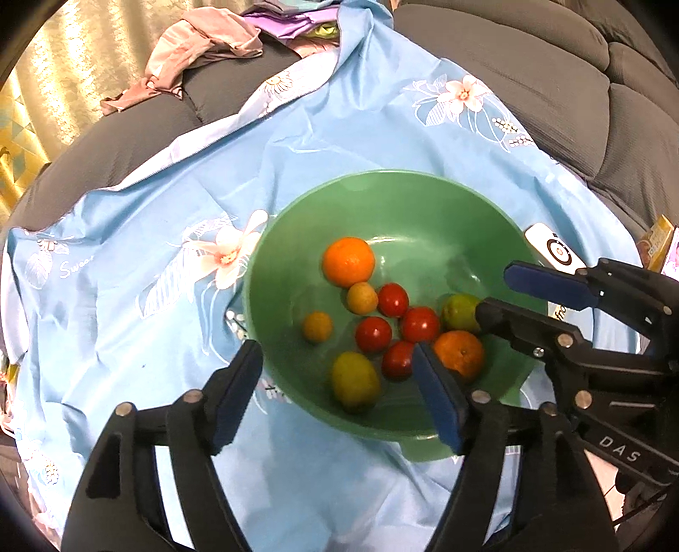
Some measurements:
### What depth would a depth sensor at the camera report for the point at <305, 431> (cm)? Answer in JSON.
{"estimate_cm": 16.0}

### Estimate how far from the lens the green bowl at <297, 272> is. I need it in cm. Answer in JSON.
{"estimate_cm": 21.8}

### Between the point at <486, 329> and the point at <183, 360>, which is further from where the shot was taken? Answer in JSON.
{"estimate": "point at <183, 360>"}

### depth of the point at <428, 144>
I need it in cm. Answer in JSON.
{"estimate_cm": 38.6}

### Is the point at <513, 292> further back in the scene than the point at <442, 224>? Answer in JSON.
{"estimate": false}

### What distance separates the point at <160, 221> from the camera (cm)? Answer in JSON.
{"estimate_cm": 33.2}

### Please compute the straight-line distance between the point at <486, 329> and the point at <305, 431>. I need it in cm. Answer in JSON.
{"estimate_cm": 13.6}

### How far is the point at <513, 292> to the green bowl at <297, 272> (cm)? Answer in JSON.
{"estimate_cm": 17.8}

